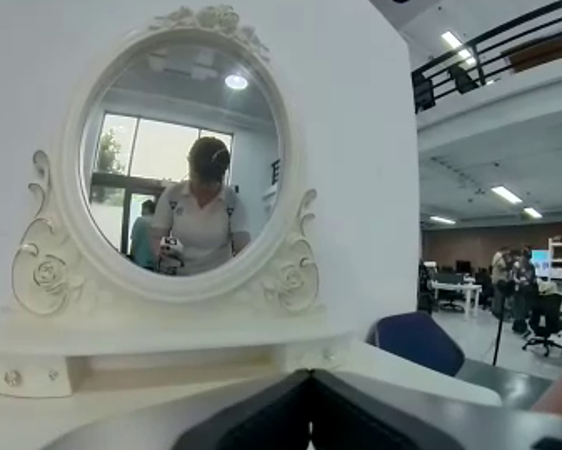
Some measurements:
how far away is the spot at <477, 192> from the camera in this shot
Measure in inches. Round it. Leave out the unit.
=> 154
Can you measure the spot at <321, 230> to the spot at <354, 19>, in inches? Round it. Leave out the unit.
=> 33
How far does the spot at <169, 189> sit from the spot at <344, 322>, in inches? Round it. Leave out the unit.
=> 22
